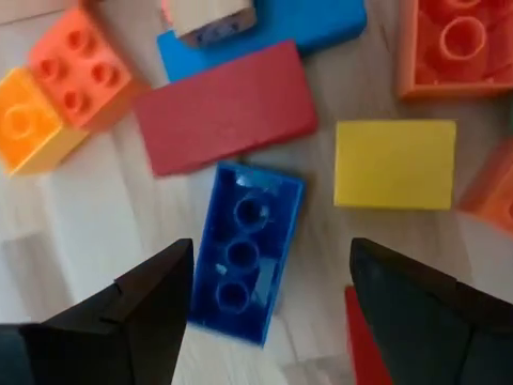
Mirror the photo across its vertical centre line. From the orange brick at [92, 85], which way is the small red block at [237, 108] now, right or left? left
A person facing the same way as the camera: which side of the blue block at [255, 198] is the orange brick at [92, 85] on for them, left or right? left
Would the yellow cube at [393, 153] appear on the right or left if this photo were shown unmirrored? right
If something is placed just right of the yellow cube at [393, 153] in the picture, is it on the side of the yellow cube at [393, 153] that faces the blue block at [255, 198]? no
